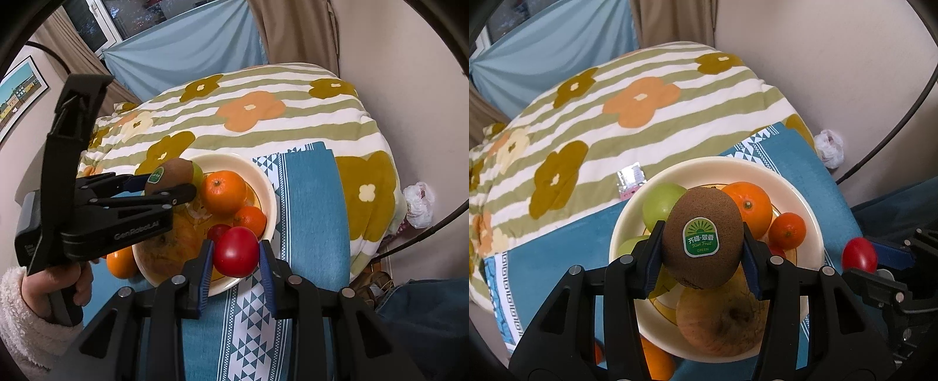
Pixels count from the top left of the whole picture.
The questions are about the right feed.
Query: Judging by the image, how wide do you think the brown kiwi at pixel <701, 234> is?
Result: About 4.4 cm
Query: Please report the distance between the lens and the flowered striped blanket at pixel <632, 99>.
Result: About 57.2 cm
